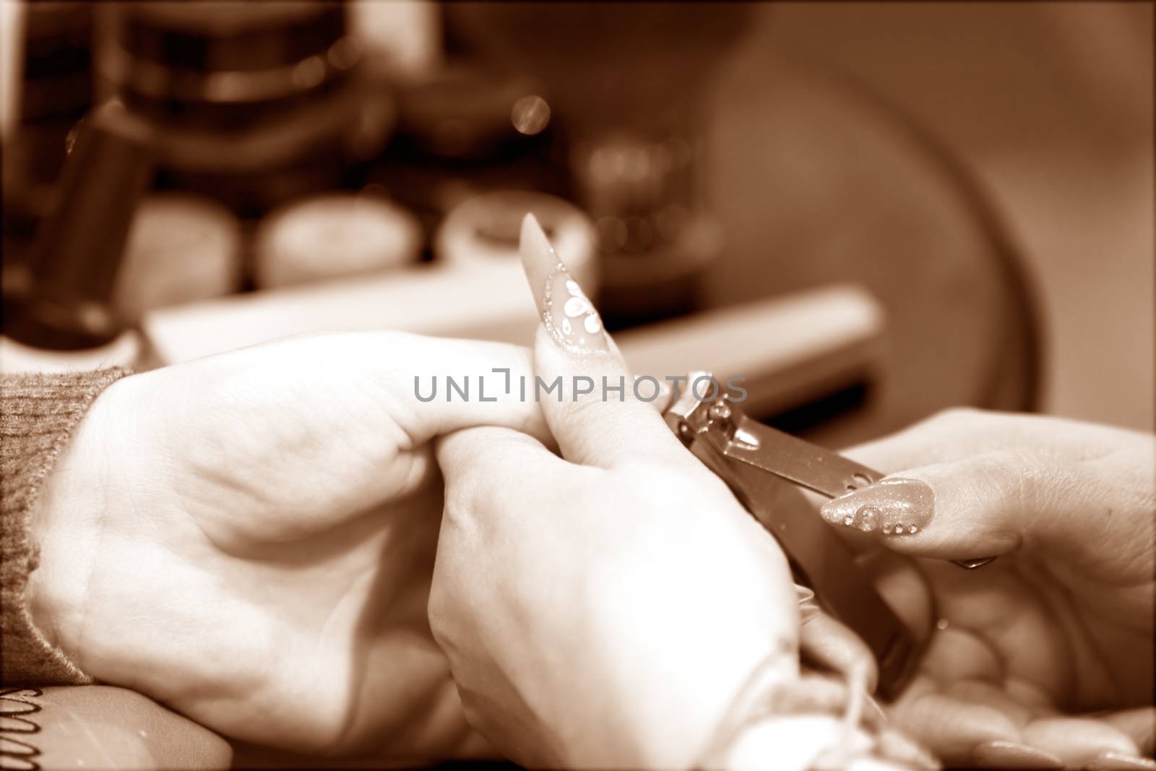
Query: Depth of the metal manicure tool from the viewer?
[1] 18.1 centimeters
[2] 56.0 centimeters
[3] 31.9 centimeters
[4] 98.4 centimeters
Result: 3
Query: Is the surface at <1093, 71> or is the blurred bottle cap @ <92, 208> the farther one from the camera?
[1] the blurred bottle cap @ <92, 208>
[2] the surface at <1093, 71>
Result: 2
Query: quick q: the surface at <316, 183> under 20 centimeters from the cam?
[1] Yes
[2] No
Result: 2
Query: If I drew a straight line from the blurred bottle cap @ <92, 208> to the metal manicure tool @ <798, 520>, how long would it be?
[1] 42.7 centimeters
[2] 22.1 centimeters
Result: 2
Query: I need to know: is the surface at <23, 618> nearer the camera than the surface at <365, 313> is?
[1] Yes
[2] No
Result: 1
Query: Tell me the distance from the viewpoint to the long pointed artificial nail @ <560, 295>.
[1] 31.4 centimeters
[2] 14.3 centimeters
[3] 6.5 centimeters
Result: 1
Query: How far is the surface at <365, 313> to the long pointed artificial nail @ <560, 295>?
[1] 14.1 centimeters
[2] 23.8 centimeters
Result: 1
